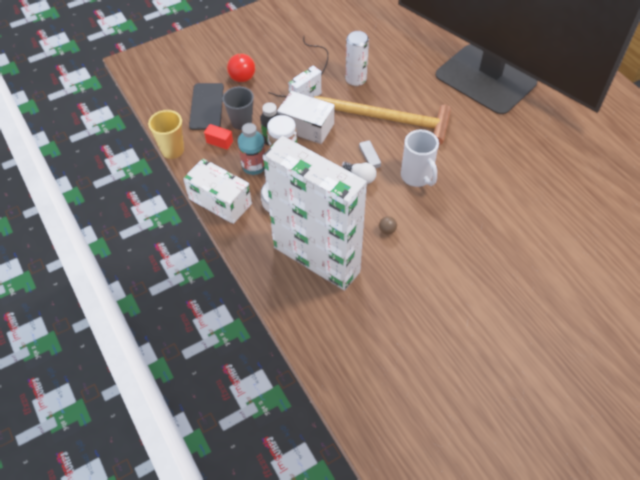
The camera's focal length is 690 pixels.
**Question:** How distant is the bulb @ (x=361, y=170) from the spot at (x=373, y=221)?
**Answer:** approx. 0.4 ft

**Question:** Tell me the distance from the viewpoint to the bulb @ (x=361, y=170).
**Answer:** approx. 5.1 ft

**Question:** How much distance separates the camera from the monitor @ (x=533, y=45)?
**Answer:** approx. 5.2 ft

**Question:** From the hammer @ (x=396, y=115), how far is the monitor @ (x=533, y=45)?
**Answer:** approx. 1.1 ft

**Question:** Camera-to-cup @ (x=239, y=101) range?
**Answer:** approx. 5.5 ft

